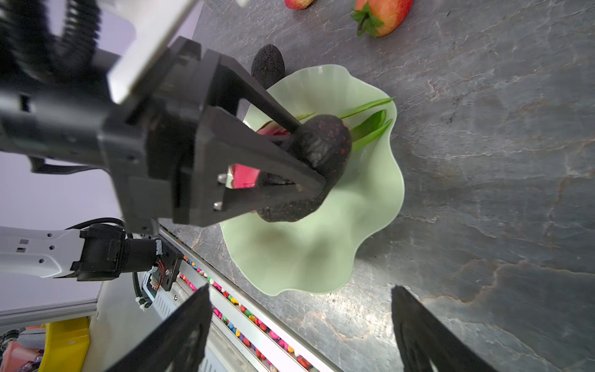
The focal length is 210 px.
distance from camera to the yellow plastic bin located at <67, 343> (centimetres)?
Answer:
56.2 cm
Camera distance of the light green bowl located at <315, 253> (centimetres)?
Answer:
21.8 cm
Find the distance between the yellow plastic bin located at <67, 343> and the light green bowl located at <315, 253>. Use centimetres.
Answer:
80.6 cm
